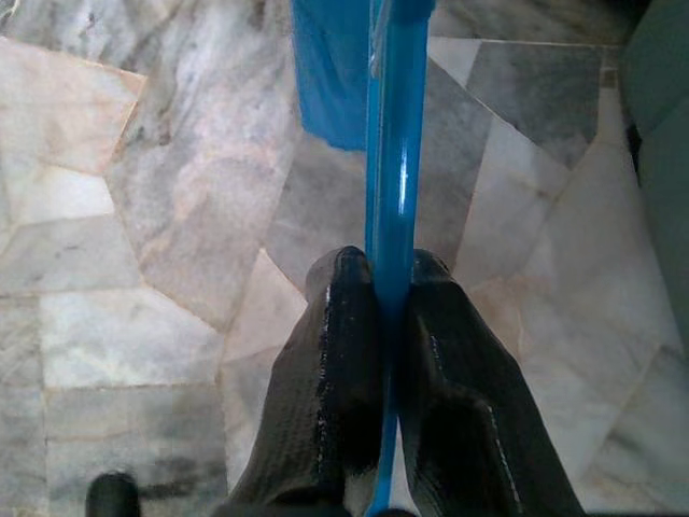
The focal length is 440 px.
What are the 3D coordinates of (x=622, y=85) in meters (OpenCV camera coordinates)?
(0.504, -0.307, 0.784)

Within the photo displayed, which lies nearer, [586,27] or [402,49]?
[402,49]

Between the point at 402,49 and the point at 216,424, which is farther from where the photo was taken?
the point at 216,424

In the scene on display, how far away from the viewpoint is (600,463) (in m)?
0.681

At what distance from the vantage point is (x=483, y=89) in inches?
31.68

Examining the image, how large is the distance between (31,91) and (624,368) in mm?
1165

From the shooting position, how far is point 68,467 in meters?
0.664

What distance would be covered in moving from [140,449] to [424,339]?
0.740 meters

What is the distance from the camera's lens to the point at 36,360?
0.704m

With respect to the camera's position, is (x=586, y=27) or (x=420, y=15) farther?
(x=586, y=27)

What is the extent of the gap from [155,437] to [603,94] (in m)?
0.988

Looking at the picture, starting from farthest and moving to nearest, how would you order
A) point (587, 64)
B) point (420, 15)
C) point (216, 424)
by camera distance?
point (587, 64)
point (216, 424)
point (420, 15)

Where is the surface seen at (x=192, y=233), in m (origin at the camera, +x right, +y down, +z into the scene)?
(-0.257, -0.038, 0.744)

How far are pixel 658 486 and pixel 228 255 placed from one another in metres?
0.766

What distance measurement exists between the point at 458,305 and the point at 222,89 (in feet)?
2.733

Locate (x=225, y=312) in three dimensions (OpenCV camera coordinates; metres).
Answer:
(-0.192, 0.094, 0.712)

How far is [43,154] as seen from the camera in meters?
0.788

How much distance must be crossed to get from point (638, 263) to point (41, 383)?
40.39 inches

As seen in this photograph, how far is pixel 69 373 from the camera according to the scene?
2.287ft

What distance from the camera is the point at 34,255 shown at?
0.745 m

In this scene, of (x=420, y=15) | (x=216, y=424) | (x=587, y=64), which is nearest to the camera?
(x=420, y=15)

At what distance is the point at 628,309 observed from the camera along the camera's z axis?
2.456ft

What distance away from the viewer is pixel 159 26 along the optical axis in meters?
0.840
